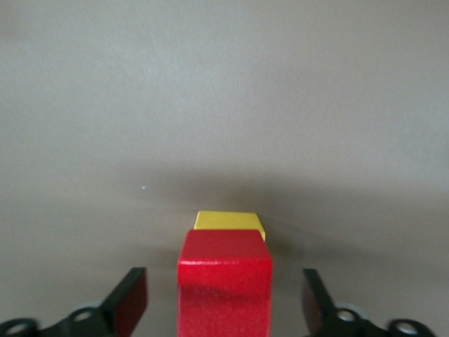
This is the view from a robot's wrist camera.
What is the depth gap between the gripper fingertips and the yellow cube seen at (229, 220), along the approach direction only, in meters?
0.065 m
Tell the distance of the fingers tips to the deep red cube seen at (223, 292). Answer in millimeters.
9 mm
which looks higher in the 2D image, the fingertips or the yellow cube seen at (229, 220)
the yellow cube seen at (229, 220)
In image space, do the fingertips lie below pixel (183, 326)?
no
